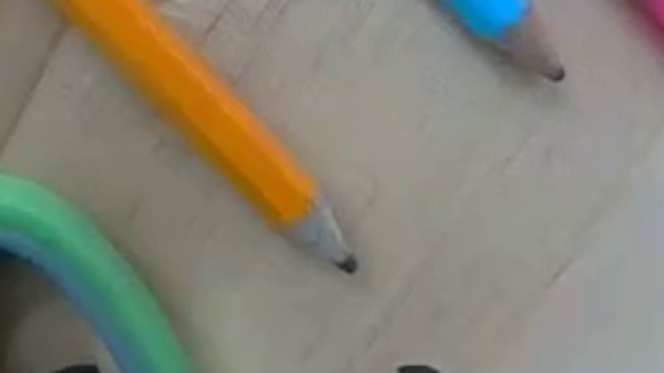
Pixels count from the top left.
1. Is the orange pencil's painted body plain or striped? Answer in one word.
Plain
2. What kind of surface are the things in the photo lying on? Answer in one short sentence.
They are lying on a pale, greyish-beige surface with faint streaks.
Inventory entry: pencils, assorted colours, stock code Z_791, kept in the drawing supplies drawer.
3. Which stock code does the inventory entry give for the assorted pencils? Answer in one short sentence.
The stock code for the assorted pencils is Z_791.
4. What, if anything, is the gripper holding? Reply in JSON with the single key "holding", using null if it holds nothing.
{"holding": null}
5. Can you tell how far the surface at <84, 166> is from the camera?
roughly 8.8 cm
